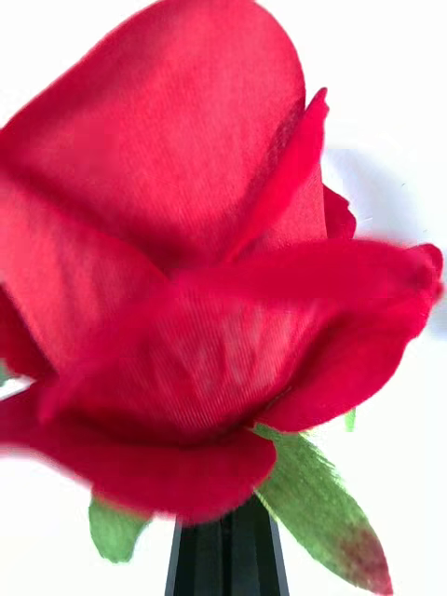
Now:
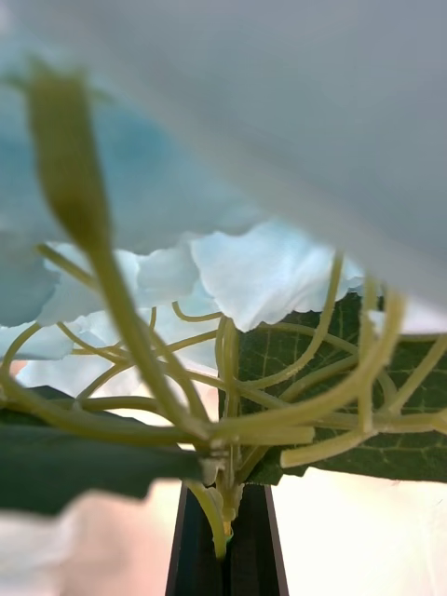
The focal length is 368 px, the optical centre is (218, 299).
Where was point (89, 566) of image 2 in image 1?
out of view
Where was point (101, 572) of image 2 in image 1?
out of view
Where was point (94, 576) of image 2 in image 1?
out of view
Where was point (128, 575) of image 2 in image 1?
out of view
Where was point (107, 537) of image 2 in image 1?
out of view
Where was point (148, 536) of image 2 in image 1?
out of view
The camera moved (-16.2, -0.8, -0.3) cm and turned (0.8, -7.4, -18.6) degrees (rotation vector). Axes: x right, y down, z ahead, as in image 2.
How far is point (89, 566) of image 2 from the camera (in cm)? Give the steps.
Same point in image 1: out of view, so can't triangulate
Estimated depth ≈ 19.9 cm
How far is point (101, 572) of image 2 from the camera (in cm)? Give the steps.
Same point in image 1: out of view, so can't triangulate
Estimated depth ≈ 19.7 cm
